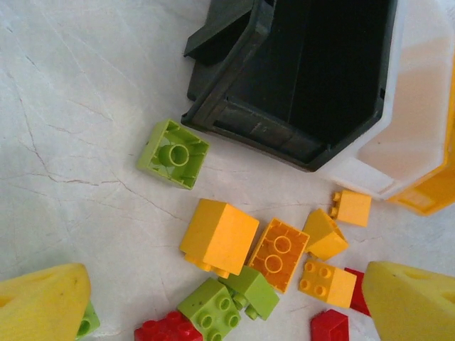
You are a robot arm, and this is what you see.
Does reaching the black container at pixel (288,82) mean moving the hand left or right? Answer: Right
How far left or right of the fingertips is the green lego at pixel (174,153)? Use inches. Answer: 1.2 inches left
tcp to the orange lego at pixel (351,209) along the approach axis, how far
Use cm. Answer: 16.3 centimeters
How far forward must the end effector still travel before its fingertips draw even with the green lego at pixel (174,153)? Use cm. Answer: 9.0 centimeters
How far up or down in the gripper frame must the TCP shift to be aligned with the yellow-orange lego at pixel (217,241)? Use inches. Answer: 1.7 inches down
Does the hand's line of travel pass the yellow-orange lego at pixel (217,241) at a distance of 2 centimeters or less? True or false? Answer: False
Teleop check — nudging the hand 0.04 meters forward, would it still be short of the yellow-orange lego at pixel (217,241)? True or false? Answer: True
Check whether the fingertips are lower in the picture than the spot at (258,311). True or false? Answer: False
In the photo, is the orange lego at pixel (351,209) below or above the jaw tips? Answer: Above
